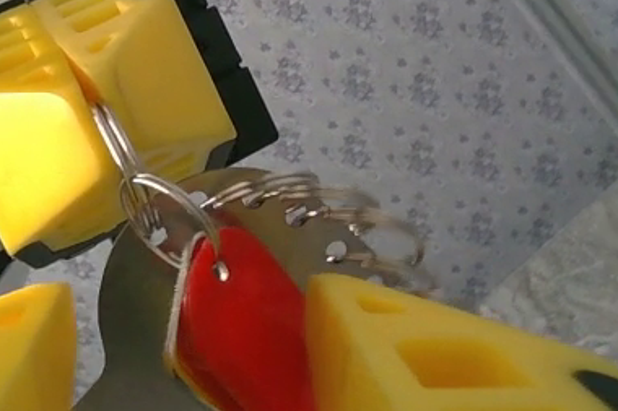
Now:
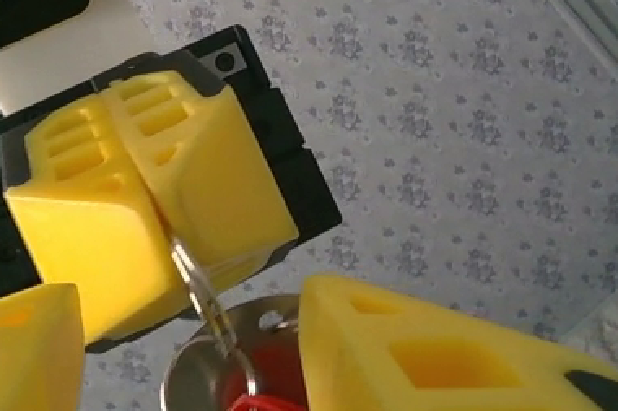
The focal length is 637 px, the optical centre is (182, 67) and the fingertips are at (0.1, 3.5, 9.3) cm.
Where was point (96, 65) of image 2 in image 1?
out of view
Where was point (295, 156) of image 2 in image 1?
[233, 74]
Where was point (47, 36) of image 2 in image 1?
out of view
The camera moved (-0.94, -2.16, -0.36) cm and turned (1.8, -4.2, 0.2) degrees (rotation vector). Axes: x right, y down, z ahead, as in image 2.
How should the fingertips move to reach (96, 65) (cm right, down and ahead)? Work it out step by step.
Same point in image 1: out of view, so can't triangulate
Depth ≈ 18.9 cm
Right of the camera = (x - centre x) × depth / focal length = (96 - 182) × 18.9 / 637 = -2.6 cm
Down from the camera = (y - centre y) × depth / focal length = (65 - 67) × 18.9 / 637 = -0.1 cm
Offset = (right, down, depth) - fingertips = (-2.6, -0.1, 18.9) - (0.1, 3.5, 9.3) = (-2.7, -3.6, 9.6) cm
Between the fingers? no
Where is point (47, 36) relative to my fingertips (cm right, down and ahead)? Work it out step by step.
Same point in image 1: out of view, so can't triangulate
Depth ≈ 18.3 cm
Right of the camera = (x - centre x) × depth / focal length = (47 - 182) × 18.3 / 637 = -3.9 cm
Down from the camera = (y - centre y) × depth / focal length = (36 - 67) × 18.3 / 637 = -0.9 cm
Offset = (right, down, depth) - fingertips = (-3.9, -0.9, 18.3) - (0.1, 3.5, 9.3) = (-4.0, -4.4, 9.0) cm
Between the fingers? no
